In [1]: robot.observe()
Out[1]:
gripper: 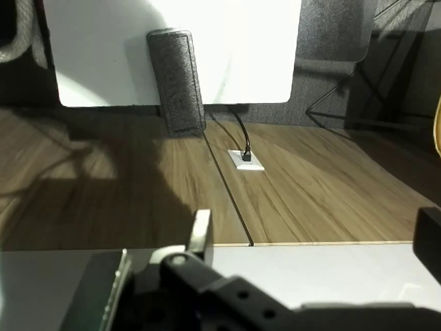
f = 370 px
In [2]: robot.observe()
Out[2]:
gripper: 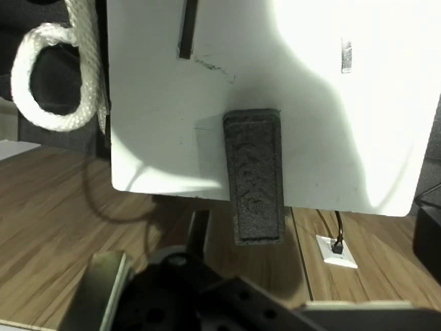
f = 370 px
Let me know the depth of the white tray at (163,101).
approx. 13.6 inches
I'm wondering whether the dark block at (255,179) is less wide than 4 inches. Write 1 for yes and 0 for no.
1
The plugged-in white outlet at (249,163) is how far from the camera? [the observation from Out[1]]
approx. 45.1 inches
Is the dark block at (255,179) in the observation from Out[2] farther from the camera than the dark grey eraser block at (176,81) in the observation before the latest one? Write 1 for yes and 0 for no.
0
